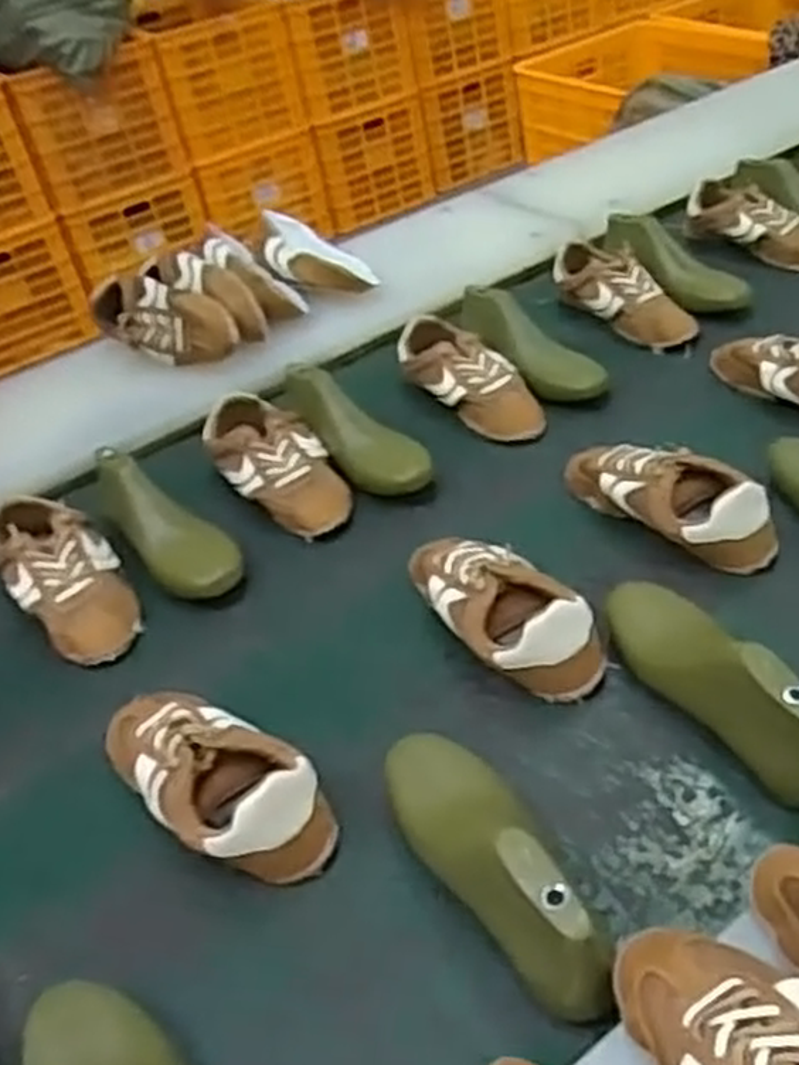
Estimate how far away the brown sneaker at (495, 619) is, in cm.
88.0
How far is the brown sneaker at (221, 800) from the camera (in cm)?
77.7
